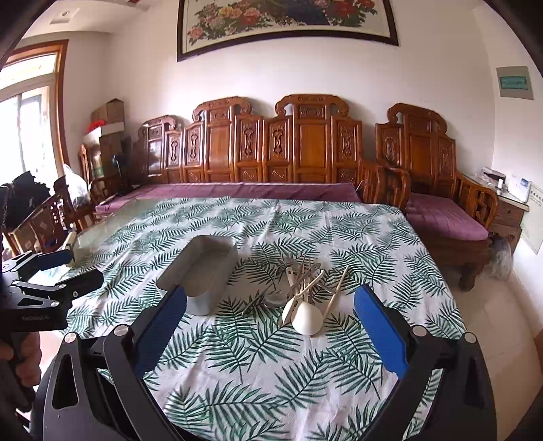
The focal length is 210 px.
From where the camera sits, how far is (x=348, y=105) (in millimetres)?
1189

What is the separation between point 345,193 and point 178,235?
96.4cm

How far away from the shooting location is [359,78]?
1.103 metres

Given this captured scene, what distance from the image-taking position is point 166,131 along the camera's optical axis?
5.186 feet

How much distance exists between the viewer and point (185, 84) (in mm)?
1389

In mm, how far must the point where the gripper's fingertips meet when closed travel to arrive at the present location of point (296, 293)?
294

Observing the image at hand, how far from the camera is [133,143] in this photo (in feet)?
5.582

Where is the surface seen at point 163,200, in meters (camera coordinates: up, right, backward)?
(0.145, -0.545, -0.959)

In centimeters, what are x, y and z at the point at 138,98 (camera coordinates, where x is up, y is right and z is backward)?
(133.6, -135.3, -151.3)

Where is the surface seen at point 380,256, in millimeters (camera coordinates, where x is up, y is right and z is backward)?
(-71, 287, -489)

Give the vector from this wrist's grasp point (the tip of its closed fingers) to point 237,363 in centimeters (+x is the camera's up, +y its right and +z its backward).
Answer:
(-17.4, -5.4, -14.7)

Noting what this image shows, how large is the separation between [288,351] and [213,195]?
114.3 cm

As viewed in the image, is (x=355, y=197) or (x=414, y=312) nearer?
(x=414, y=312)

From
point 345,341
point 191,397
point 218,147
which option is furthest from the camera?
point 218,147

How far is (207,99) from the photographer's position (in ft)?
4.679

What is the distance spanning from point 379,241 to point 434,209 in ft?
2.405

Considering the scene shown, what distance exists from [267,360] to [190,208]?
70.9cm

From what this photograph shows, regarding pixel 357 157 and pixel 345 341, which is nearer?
pixel 345 341

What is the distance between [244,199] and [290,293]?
0.559 meters

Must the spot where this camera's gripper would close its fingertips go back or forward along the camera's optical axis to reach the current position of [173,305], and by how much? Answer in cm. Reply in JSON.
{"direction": "back", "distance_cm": 2.8}

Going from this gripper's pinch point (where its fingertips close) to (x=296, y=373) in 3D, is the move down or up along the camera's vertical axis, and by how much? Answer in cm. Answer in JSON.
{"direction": "down", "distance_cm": 18.0}

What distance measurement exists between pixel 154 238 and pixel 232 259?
1.130 ft

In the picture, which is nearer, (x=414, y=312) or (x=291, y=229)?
(x=414, y=312)

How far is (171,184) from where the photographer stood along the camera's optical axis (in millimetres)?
1658

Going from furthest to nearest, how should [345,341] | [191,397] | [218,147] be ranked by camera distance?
[218,147]
[345,341]
[191,397]

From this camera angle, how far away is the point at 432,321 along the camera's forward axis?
0.955 ft

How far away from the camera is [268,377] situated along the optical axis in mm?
254
